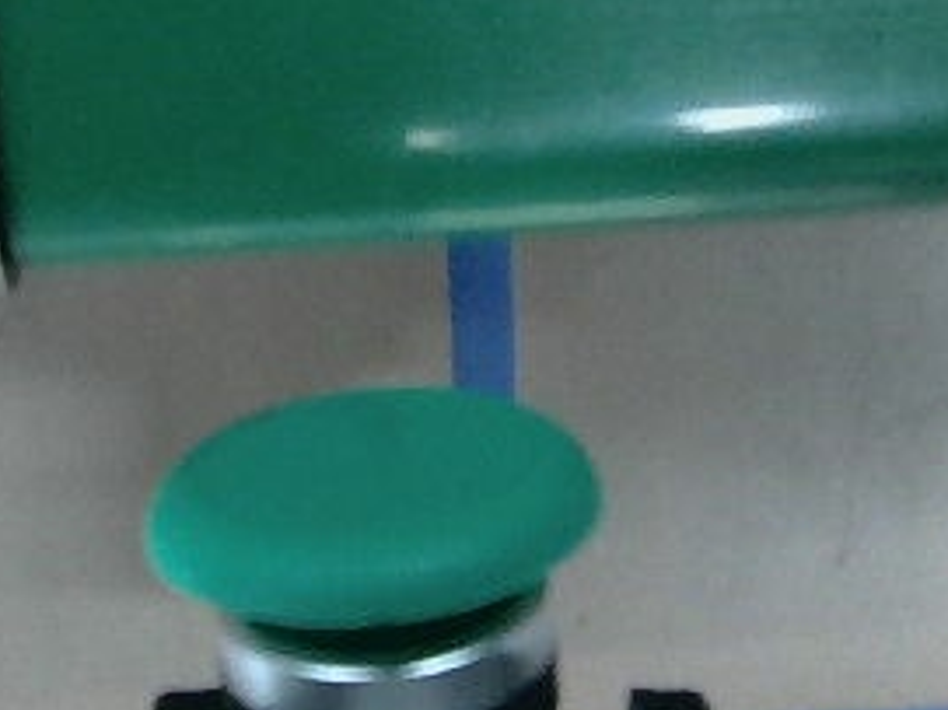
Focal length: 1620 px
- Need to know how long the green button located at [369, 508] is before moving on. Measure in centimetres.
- about 4.2 cm
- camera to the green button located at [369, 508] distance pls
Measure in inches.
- about 6.0 in
